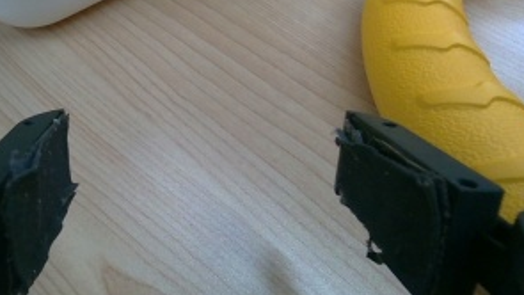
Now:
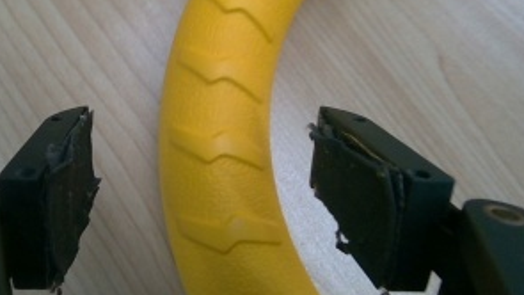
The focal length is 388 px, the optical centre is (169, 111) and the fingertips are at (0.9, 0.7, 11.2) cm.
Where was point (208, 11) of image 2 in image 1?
[406, 8]
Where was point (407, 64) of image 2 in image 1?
out of view
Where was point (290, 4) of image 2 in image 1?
[464, 3]
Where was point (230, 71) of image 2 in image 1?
[458, 40]
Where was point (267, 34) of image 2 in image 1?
[464, 18]
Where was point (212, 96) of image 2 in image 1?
[452, 60]
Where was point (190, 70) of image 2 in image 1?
[416, 47]
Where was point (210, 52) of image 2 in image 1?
[429, 31]
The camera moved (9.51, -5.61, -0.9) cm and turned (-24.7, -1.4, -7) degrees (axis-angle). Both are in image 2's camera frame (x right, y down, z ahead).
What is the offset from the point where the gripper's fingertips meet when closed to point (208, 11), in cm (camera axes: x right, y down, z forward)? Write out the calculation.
Same point in image 1: (406, 8)
Lens distortion: small
Corrected for the turn = (406, 8) rotated by (24.7, 1.4, 7) degrees = (502, -170)
Shift in x = 502 - 208 = 294 px
Pixels from centre = 502 - 169 = 333 px
Depth = (focal length * move right - pixels from centre * move ahead) / shift = (388 * 9.51 - 333 * (-0.9)) / 294 = (3689.88 - (-299.7)) / 294 = 3989.58 / 294 = 13.6 cm
Right of the camera = (x - centre x) * depth / focal length = (208 - 169) * 13.6 / 388 = 1.4 cm
Down from the camera = (y - centre y) * depth / focal length = (11 - 111) * 13.6 / 388 = -3.5 cm
From the fingertips = (right, down, depth) - fingertips = (1.4, -3.5, 13.6) - (0.9, 0.7, 11.2) = (0.5, -4.2, 2.4) cm
Between the fingers? no
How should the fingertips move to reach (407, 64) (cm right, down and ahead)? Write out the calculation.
Same point in image 1: out of view, so can't triangulate
Depth by eye ~ 16.8 cm
Right of the camera = (x - centre x) * depth / focal length = (407 - 169) * 16.8 / 388 = 10.3 cm
Down from the camera = (y - centre y) * depth / focal length = (64 - 111) * 16.8 / 388 = -2.0 cm
From the fingertips = (right, down, depth) - fingertips = (10.3, -2.0, 16.8) - (0.9, 0.7, 11.2) = (9.4, -2.7, 5.6) cm
Between the fingers? no
